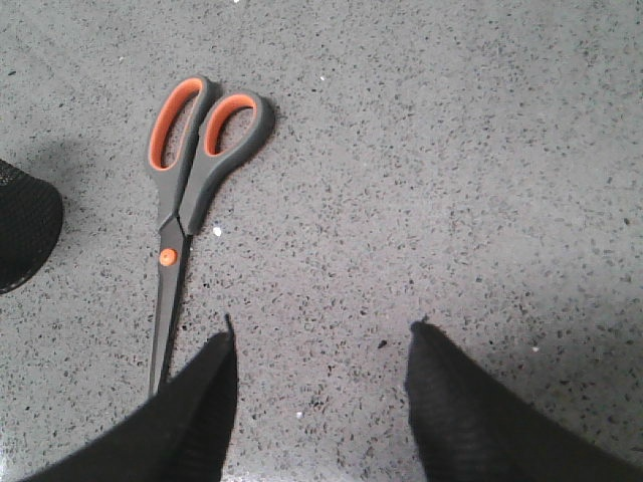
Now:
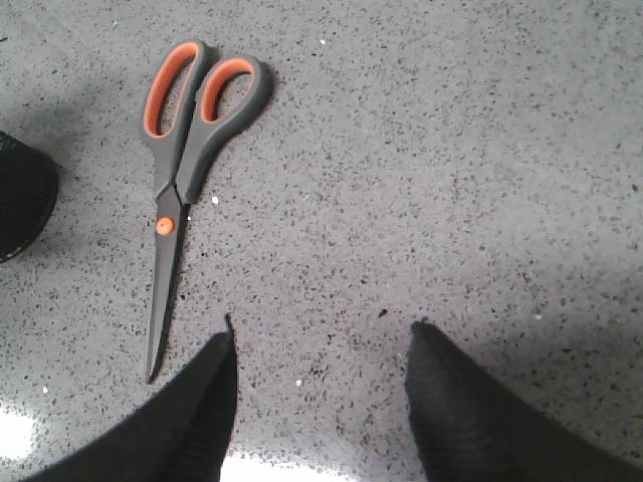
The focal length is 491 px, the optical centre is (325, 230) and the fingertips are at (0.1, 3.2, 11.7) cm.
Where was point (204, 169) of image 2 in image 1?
[206, 200]
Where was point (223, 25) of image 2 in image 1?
[226, 61]
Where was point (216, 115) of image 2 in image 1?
[219, 149]
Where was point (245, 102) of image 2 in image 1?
[247, 136]
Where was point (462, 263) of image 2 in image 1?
[460, 295]
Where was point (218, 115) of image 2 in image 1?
[221, 149]
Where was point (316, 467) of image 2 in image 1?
out of view
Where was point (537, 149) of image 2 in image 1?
[530, 182]
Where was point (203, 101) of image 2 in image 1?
[206, 135]
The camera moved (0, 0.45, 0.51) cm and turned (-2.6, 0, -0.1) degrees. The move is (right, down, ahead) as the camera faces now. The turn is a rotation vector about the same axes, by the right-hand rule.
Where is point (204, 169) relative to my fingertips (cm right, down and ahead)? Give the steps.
In image 1: (206, 200)
Lens distortion: small
Without the rotation = (206, 200) rotated by (2.6, 0, 0.1) degrees = (206, 177)
Parallax in y = 177 - 169 = 8 px, too small to triangulate
Estimated depth ≈ 27.6 cm
Right of the camera = (x - centre x) · depth / focal length = (204 - 325) · 27.6 / 491 = -6.8 cm
Down from the camera = (y - centre y) · depth / focal length = (169 - 230) · 27.6 / 491 = -3.4 cm
From the fingertips = (right, down, depth) - fingertips = (-6.8, -3.4, 27.6) - (0.1, 3.2, 11.7) = (-6.9, -6.6, 15.9) cm
Would closing now pinch that exact spot? no
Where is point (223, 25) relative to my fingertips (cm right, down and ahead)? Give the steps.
In image 1: (226, 61)
Lens distortion: small
Without the rotation = (226, 61) rotated by (2.6, 0, 0.1) degrees = (225, 35)
Parallax in y = 35 - 25 = 10 px
Pixels from centre = 35 - 230 = -195 px
Depth = (focal length · move down - pixels from centre · move ahead) / parallax = (491 · 0.45 - (-195) · 0.51) / 10 = (220.95 - (-99.45)) / 10 = 320.4 / 10 = 32.0 cm
Right of the camera ≈ -6.6 cm
Down from the camera ≈ -13.2 cm
From the fingertips = (right, down, depth) - fingertips = (-6.6, -13.2, 32.0) - (0.1, 3.2, 11.7) = (-6.7, -16.4, 20.3) cm
Would closing now pinch that exact spot? no
